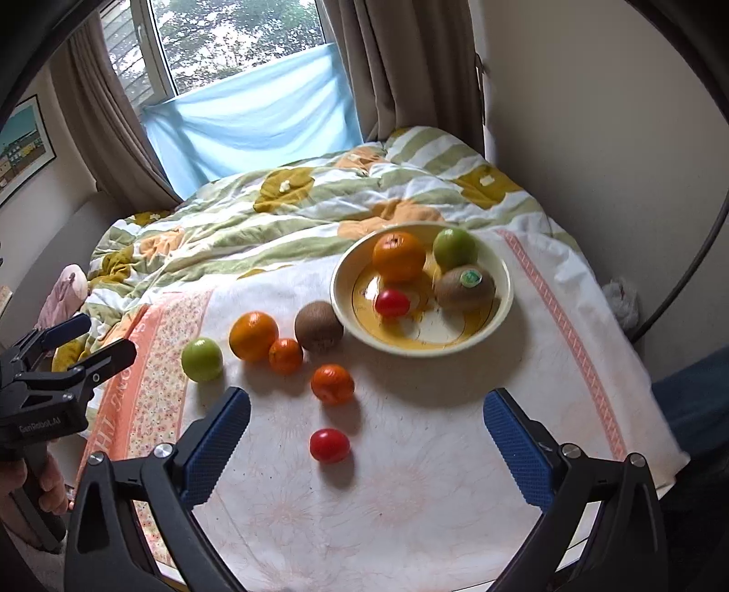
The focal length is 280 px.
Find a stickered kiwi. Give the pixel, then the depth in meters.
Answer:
[464,288], 0.262 meters

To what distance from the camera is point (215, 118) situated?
1.059m

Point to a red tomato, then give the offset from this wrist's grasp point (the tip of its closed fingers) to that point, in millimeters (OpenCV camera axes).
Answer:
(391,303), offset (26, -46, 154)

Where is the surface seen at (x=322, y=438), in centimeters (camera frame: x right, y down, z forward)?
(-3.5, 10.3, 20.9)

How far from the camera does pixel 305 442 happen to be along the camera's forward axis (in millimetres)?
233

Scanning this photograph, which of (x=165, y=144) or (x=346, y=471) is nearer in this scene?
(x=346, y=471)

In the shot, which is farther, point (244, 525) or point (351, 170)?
point (351, 170)

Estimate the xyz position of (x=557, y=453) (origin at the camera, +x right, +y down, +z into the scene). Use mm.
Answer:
(58, 42, 61)

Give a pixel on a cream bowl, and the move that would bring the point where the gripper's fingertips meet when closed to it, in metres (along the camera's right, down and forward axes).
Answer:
(501,291), offset (0.145, -0.058, 0.143)

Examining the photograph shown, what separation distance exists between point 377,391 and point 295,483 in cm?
11.7

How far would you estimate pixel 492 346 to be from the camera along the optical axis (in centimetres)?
26.1

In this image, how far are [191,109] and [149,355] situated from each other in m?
1.438

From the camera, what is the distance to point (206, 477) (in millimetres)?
66

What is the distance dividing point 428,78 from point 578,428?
1.320 meters

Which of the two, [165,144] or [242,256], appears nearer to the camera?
[242,256]

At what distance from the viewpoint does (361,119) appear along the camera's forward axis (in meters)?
1.080

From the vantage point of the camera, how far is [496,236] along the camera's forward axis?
35.8 cm

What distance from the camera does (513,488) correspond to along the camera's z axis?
17.2cm

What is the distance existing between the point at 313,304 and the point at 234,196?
979 mm

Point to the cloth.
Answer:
(410, 501)

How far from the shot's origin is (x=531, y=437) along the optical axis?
7.0 cm

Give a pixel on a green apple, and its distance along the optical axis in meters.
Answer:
[454,248], 0.290 meters
